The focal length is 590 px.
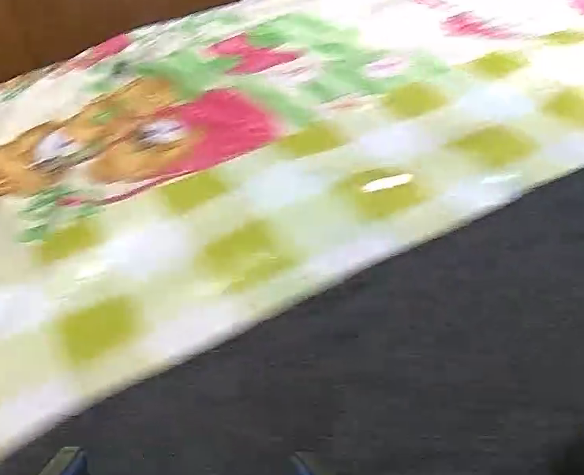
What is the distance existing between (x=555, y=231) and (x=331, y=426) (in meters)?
0.189

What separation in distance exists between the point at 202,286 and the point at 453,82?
352 mm

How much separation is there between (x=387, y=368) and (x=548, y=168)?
0.824 ft

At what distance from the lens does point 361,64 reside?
64.9 centimetres

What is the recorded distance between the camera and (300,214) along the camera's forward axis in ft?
1.402

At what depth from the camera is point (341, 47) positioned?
2.356 ft

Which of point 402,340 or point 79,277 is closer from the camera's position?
point 402,340

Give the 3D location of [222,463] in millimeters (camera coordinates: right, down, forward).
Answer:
(-29, 98, 243)

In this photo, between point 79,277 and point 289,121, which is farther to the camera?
point 289,121

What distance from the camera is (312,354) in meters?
0.289

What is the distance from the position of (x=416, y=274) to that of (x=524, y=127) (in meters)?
0.236

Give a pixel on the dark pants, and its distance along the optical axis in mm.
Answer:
(458, 346), 272 mm

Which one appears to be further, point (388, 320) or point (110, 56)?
point (110, 56)

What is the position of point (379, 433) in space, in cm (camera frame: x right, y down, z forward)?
(3.9, 8.1, 23.9)

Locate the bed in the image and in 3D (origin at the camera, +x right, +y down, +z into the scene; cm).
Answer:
[103, 220], at (-15.4, -1.6, 47.1)

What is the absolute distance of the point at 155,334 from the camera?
0.347m

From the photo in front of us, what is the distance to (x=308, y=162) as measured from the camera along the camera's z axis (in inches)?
19.23

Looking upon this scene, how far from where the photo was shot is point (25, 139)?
2.290 ft

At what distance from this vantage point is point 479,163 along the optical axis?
0.445 m
